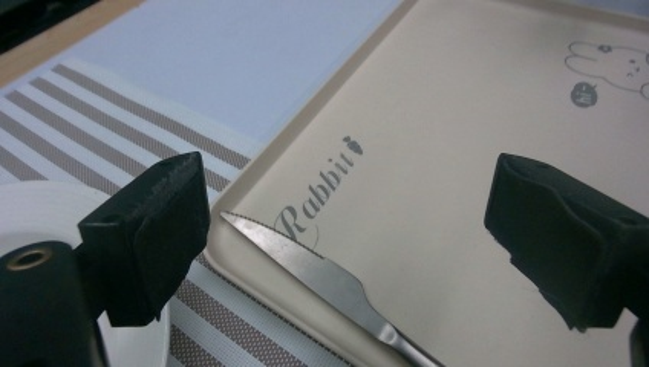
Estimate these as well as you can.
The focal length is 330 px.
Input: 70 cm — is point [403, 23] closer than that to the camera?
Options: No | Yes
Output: Yes
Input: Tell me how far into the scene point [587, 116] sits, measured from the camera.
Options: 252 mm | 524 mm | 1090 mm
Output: 252 mm
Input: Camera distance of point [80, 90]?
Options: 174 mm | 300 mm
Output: 300 mm
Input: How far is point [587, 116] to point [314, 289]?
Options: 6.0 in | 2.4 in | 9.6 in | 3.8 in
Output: 9.6 in
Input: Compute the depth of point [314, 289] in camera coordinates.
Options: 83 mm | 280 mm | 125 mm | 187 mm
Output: 187 mm
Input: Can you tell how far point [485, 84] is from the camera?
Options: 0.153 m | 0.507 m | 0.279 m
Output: 0.279 m
